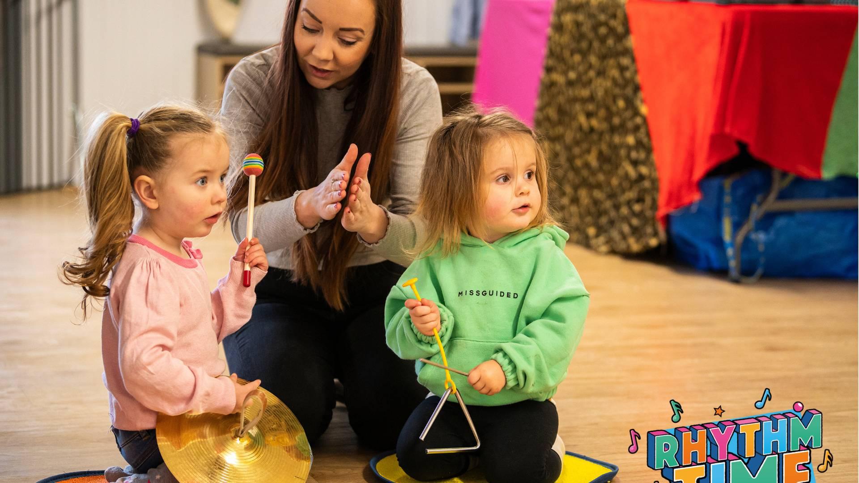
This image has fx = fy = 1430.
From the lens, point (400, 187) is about 8 feet away.
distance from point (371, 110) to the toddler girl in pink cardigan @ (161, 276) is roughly 2 feet
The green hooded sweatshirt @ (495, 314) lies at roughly 7 feet from the camera.
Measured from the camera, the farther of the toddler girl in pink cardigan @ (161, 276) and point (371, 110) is point (371, 110).
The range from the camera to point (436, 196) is 7 feet.
